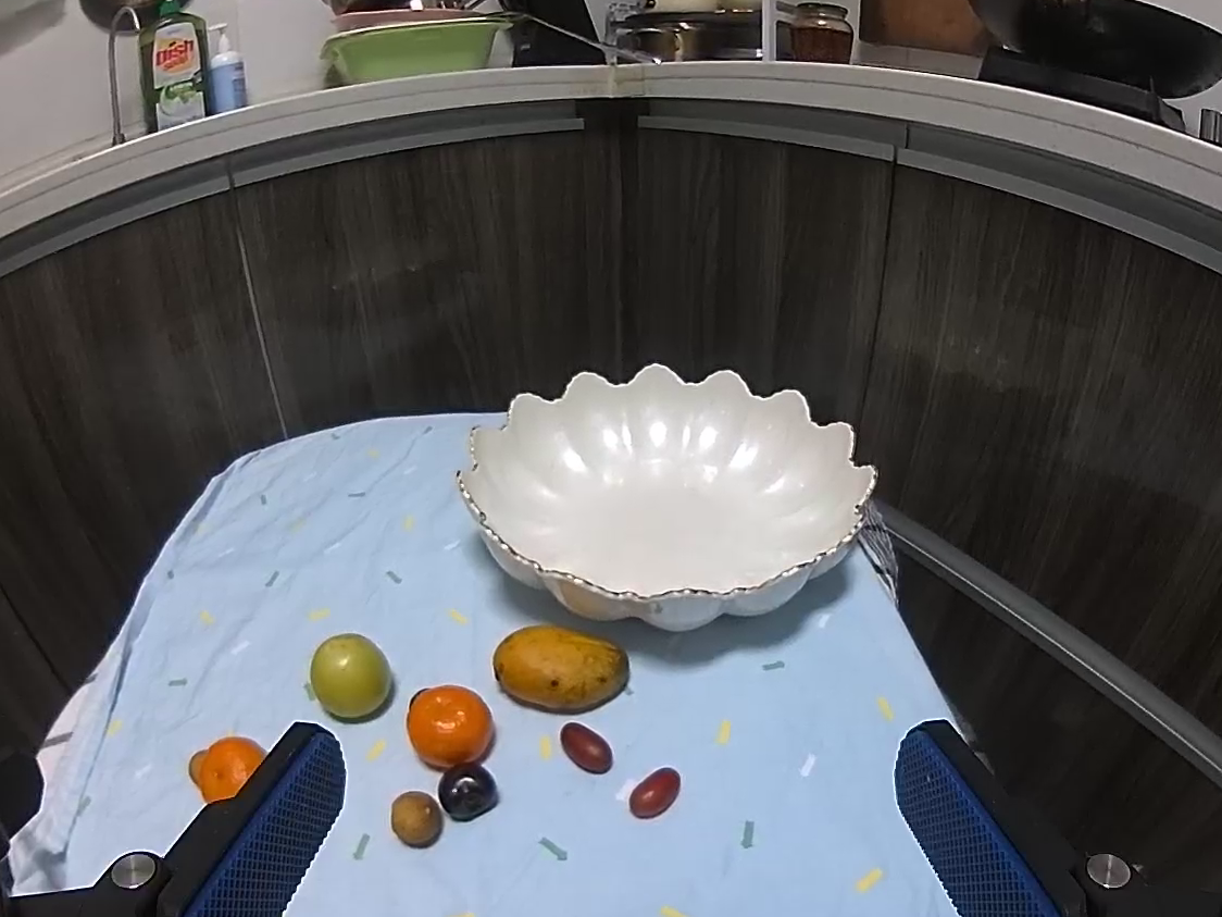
### To get the mango over to the green apple, would it have to go right or left in the image?
Left.

### Locate the green apple first; is the empty white scalloped bowl at column 664, row 490 on its left or right side in the image?
Right.

### When the empty white scalloped bowl at column 664, row 490 is moved to the green apple, is the motion up or down in the image?
Down.

### Estimate the width of the mango: is it above 30 millimetres?
Yes.

### Considering only the image's vertical axis, to reach the mango, which way does the empty white scalloped bowl at column 664, row 490 need to move?
Down.

